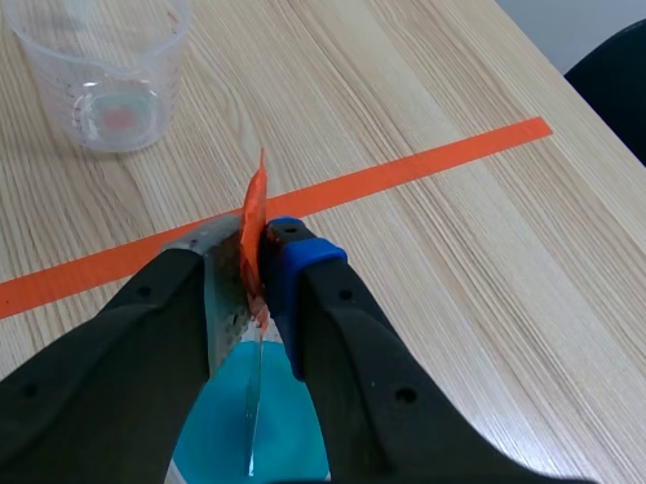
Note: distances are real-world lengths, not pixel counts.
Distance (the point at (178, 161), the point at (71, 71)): 9.7 cm.
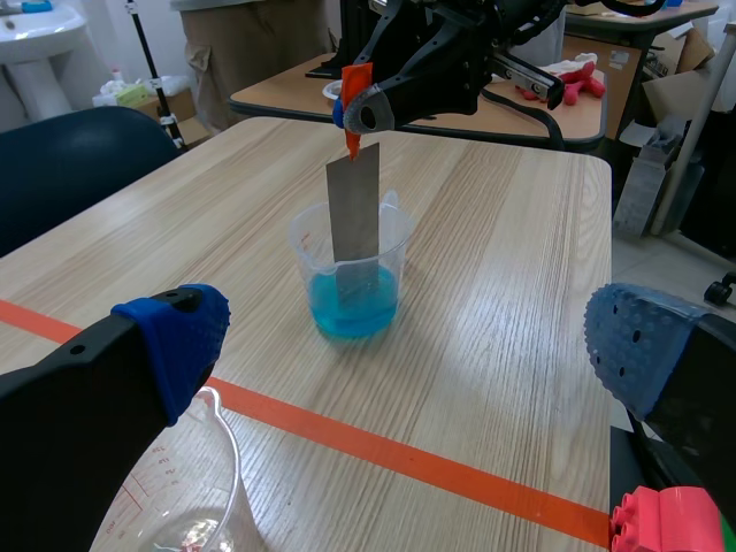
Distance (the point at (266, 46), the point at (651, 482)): 121.7 cm.
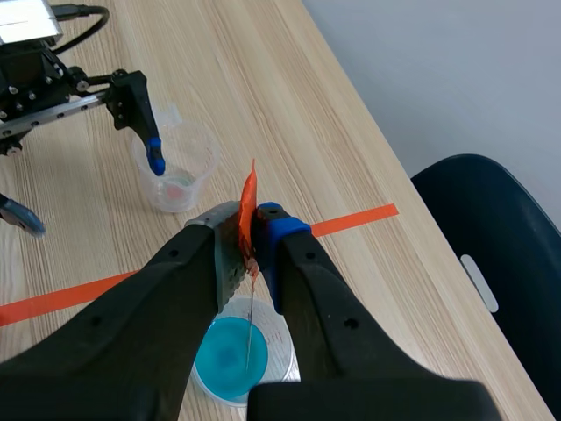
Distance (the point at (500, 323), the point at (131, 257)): 58.8 cm.
